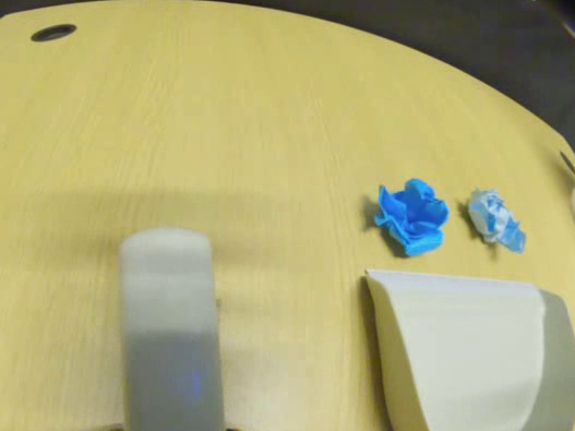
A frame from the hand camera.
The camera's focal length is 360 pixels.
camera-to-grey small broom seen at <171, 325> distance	121 mm
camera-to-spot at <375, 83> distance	377 mm
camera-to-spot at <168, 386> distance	108 mm
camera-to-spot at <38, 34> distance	309 mm
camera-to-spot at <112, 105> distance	249 mm
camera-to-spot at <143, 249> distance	134 mm
